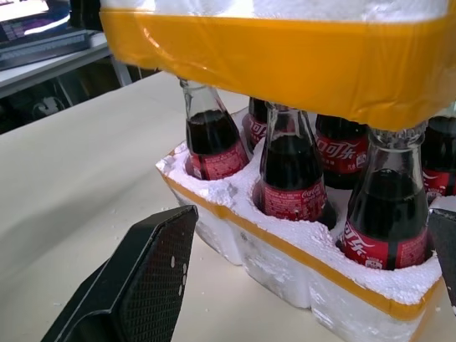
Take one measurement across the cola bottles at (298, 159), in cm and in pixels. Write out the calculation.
True size ≈ 7.6 cm
Edge pixels: (288, 219), (307, 117)
Size in the image = √((307 - 288)² + (219 - 117)²) = 104 px
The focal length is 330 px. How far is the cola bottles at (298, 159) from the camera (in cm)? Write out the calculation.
Distance from the camera = focal length × true size / size in the image = 330 × 7.6 / 104 = 24.1 cm
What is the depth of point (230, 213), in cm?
25.8
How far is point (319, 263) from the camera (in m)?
0.215
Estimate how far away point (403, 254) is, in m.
0.200
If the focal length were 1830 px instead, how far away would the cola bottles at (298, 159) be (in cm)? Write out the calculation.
Distance from the camera = focal length × true size / size in the image = 1830 × 7.6 / 104 = 133.7 cm
